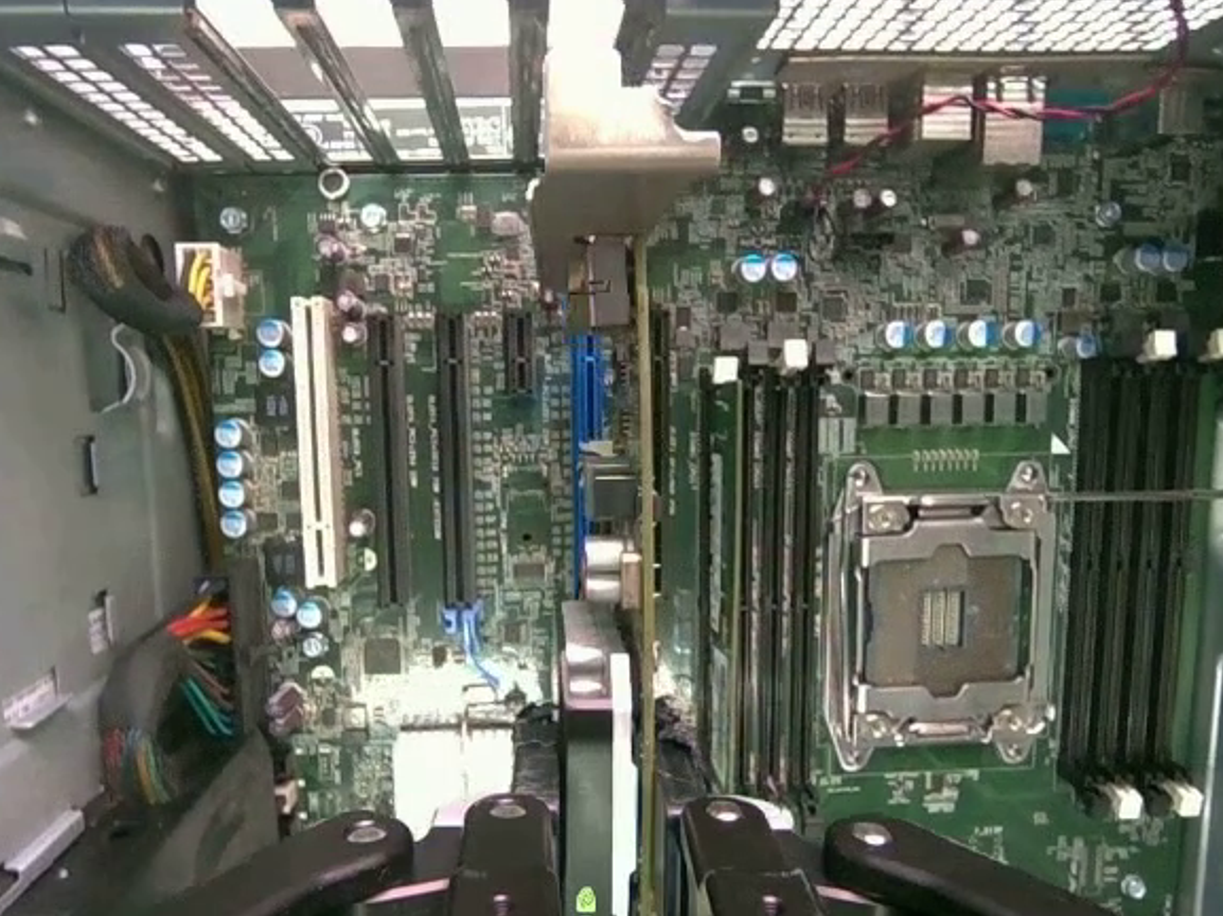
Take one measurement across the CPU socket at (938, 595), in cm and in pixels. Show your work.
Actual size ≈ 8.4 cm
Endpoints: (938, 492), (938, 743)
Apparent size = 743 - 492 = 251 px
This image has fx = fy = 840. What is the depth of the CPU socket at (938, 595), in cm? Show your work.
Distance = focal length * actual size / apparent size = 840 * 8.4 / 251 = 28.1 cm
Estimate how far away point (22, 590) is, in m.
0.172
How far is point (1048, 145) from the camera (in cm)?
25.4
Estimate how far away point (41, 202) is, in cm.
18.1
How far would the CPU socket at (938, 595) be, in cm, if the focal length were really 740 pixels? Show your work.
Distance = focal length * actual size / apparent size = 740 * 8.4 / 251 = 24.8 cm
